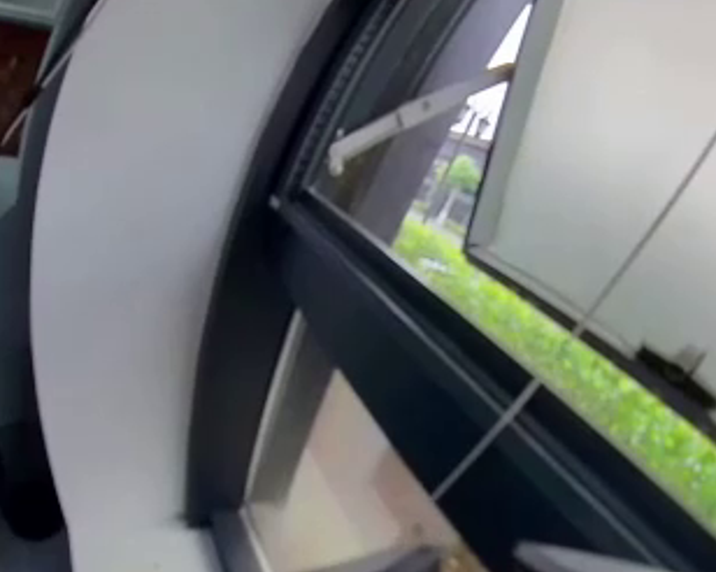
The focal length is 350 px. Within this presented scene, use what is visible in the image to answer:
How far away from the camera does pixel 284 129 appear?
17.50 inches

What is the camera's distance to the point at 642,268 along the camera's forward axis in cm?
34.8

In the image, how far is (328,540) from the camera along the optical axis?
693 millimetres

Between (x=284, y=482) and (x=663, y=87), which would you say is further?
(x=284, y=482)

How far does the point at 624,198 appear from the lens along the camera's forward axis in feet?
1.218

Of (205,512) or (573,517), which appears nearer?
(573,517)

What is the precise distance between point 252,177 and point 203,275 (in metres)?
0.156

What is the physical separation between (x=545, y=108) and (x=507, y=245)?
227 mm

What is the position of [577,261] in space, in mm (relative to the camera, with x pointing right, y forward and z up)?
(304, 438, 49)

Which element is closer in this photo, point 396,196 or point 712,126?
point 712,126

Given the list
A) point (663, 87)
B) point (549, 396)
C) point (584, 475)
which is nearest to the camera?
point (584, 475)

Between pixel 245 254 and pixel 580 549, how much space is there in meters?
0.491

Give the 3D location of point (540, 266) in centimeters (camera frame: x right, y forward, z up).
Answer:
(27.8, 50.2, 4.2)

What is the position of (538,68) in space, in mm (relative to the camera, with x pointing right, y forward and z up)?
(244, 470, 347)

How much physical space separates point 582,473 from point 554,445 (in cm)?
1.9

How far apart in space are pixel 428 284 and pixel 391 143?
0.337 metres

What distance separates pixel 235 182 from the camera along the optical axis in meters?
0.488

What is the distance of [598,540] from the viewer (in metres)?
0.092

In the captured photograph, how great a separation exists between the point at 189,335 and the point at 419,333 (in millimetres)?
459

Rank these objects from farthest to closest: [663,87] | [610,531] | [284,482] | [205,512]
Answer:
[284,482] > [205,512] > [663,87] > [610,531]

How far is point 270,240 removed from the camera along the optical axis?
0.474 m

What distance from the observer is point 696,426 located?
0.794 ft

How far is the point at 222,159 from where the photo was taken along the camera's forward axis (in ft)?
1.534
